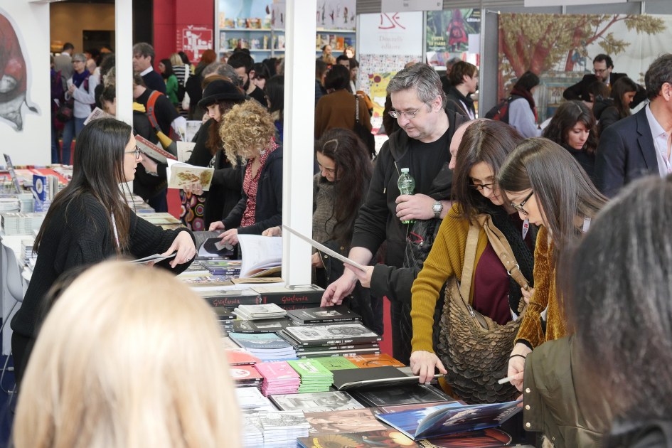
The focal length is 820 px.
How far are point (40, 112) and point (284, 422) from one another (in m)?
6.54

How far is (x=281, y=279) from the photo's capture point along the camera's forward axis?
11.8 ft

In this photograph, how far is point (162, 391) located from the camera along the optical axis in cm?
85

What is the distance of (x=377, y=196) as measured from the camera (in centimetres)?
327

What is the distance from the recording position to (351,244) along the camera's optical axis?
10.9 ft

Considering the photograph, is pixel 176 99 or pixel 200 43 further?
pixel 200 43

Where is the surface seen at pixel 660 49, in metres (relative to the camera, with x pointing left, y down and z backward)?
(-3.68, -1.98, -9.30)

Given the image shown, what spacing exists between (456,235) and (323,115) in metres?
5.36

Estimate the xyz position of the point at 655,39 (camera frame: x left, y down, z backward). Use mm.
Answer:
(-3611, -2087, -9266)

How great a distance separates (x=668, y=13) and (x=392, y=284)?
26.7 feet

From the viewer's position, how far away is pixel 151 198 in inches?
256

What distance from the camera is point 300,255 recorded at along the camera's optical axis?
139 inches

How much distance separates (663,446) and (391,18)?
10004 mm

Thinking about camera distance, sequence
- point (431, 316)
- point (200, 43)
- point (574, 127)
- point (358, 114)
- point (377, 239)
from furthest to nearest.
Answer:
point (200, 43)
point (358, 114)
point (574, 127)
point (377, 239)
point (431, 316)

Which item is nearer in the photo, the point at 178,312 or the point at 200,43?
the point at 178,312

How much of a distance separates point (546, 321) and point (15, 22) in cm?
681

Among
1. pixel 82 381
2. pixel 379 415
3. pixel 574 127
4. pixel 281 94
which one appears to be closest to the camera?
pixel 82 381

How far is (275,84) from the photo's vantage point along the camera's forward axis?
6.48 m

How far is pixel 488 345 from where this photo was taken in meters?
2.48

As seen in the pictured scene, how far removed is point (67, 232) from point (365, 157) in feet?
5.60

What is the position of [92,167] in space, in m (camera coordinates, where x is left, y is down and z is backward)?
(0.81, -0.19, -2.74)

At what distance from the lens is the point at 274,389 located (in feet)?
7.85

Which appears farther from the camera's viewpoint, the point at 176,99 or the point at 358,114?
the point at 176,99
